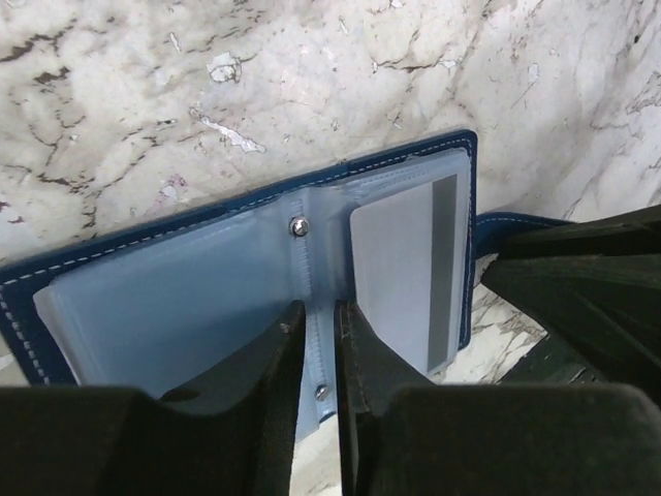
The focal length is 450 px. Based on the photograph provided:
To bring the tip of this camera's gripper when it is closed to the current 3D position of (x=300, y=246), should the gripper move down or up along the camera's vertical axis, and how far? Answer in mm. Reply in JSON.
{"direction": "up", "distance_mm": 21}

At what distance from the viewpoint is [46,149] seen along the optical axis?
4.01 inches

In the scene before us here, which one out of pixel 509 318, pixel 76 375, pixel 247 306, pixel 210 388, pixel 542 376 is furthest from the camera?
pixel 542 376

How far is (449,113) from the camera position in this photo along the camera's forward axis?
0.163 metres

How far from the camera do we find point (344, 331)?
0.113 m

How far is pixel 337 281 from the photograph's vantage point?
15.1cm

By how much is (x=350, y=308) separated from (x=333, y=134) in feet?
0.177

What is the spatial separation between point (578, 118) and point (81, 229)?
212mm

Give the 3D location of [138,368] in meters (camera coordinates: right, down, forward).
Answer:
(-0.051, 0.032, 0.121)

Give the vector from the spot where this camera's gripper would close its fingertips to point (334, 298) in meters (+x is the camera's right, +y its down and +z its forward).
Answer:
(0.005, -0.003, 0.004)

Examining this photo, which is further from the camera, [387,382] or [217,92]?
[217,92]

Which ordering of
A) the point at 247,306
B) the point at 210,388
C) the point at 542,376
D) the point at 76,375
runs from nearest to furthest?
1. the point at 210,388
2. the point at 76,375
3. the point at 247,306
4. the point at 542,376

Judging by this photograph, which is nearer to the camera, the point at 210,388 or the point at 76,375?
the point at 210,388

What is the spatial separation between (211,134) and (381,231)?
0.061 m

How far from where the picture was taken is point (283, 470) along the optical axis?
9.1 centimetres

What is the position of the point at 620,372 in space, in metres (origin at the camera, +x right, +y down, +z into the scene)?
(0.110, 0.047, 0.165)

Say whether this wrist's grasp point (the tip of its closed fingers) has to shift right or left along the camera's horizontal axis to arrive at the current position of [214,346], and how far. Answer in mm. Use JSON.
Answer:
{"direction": "left", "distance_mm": 31}

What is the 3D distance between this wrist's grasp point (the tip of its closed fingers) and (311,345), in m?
0.015

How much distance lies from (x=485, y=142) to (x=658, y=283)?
0.080 meters

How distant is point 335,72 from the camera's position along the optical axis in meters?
0.133

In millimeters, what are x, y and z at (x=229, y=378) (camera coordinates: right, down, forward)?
(-18, 24, 82)

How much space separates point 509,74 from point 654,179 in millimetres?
173

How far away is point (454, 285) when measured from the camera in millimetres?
179

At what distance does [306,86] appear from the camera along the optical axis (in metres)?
0.130

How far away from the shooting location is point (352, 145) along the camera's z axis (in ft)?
0.478

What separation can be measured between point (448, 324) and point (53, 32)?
161mm

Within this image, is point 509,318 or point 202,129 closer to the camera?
point 202,129
